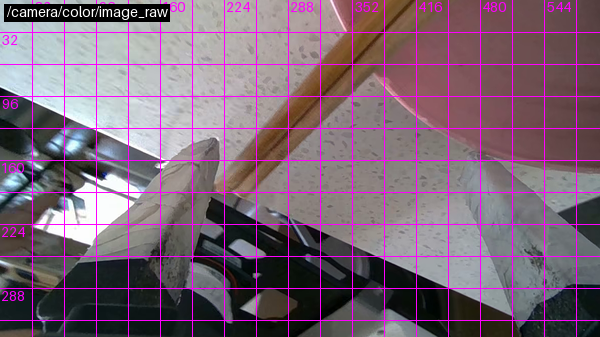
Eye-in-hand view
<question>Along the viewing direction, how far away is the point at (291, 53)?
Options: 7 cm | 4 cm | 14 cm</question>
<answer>14 cm</answer>
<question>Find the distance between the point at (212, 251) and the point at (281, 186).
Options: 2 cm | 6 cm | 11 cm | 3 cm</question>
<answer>11 cm</answer>
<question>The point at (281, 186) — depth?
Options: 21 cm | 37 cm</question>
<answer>21 cm</answer>
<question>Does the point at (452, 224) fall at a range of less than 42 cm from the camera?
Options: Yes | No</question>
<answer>Yes</answer>
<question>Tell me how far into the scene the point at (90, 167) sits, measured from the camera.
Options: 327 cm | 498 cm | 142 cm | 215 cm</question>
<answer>142 cm</answer>
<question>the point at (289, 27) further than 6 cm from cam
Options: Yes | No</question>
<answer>Yes</answer>
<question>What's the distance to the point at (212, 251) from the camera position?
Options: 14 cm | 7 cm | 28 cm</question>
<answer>28 cm</answer>
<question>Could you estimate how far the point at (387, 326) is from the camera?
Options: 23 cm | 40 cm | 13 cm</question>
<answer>40 cm</answer>
